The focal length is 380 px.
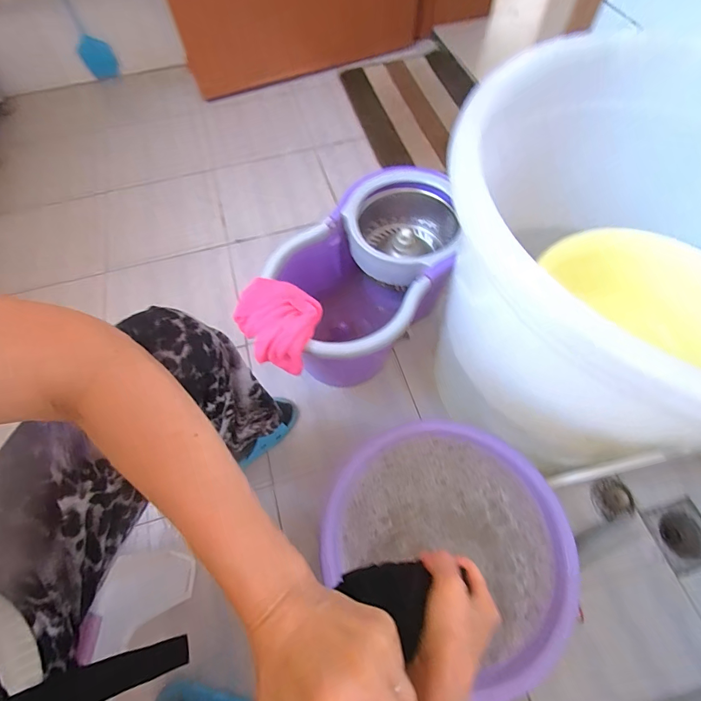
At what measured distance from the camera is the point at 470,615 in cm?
28.1

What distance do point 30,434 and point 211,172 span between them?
1008 mm

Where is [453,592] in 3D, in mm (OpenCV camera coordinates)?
(77, 182, 284)

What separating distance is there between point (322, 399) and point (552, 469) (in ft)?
1.44

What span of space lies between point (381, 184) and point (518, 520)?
62.6 cm

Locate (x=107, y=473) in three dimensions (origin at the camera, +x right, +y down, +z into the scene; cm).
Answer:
(-19.2, 9.7, 30.0)

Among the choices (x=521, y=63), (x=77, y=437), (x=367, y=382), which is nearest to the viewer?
(x=77, y=437)

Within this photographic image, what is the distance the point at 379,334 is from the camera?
0.57m

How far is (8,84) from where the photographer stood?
1.21 m

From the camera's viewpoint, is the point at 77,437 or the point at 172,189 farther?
the point at 172,189

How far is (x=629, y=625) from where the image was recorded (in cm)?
61.8

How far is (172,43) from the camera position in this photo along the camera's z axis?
4.105 feet

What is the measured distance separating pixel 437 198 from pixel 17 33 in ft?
4.51

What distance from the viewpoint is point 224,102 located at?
1253 millimetres

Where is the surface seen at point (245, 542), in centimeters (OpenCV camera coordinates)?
(-6.4, 11.7, 23.0)

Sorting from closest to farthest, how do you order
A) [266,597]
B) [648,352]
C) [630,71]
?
[266,597]
[648,352]
[630,71]

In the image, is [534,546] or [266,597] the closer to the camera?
[266,597]

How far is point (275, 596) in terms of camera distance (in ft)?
0.75

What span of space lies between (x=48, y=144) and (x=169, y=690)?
4.783 ft

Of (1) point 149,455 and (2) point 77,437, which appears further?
(2) point 77,437

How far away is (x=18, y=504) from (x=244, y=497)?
207 millimetres

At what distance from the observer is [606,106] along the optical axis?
0.50 metres

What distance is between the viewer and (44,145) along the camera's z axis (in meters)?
1.16
